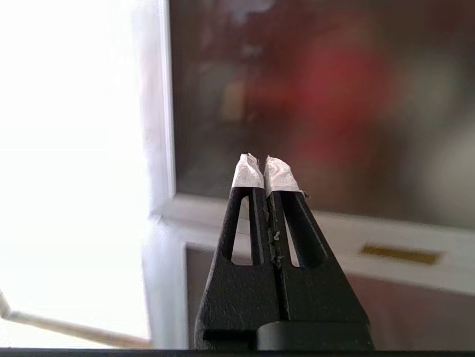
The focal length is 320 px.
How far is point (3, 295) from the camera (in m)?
1.020
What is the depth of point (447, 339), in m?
0.416
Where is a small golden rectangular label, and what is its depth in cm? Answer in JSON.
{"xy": [424, 257], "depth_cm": 36.0}
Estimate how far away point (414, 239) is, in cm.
35.2
